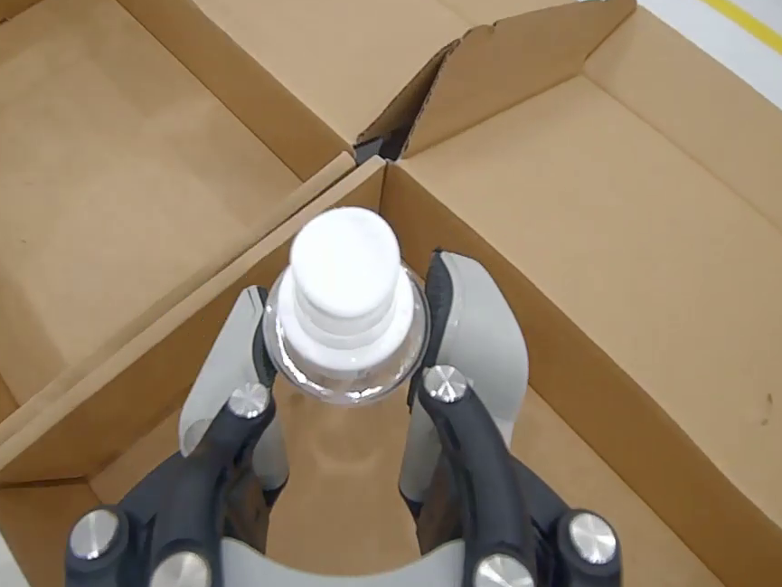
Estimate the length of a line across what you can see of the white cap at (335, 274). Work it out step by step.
Real size: about 3.4 cm
Endpoints: (316, 216), (367, 368)
Apparent size = sqrt((367 - 316)^2 + (368 - 216)^2) = 160 px
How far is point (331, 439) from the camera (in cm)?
22.3
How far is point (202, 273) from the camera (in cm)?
18.3
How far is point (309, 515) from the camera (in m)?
0.21
